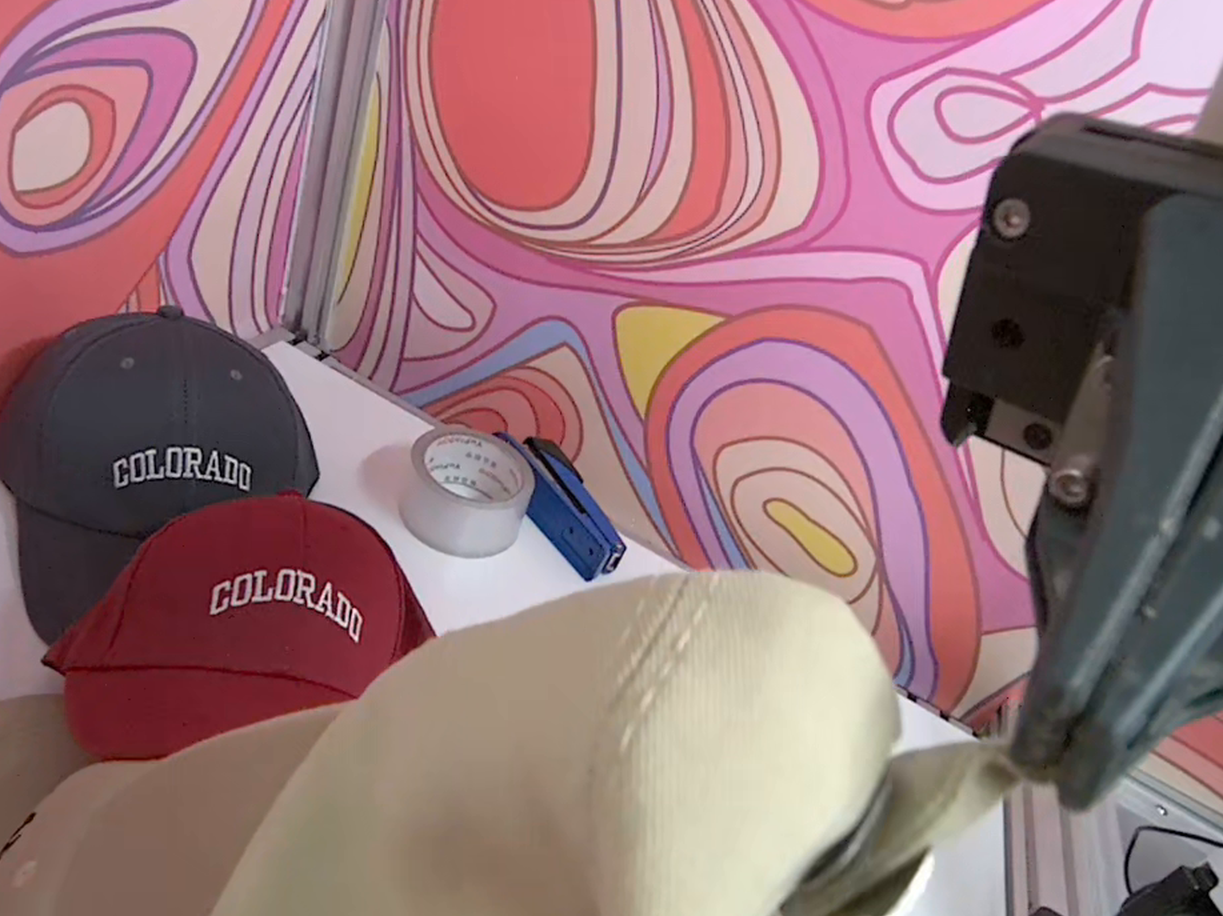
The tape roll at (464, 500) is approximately 9 centimetres in width.
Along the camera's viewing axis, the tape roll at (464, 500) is 66 centimetres out.
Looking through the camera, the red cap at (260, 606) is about 46 centimetres away.
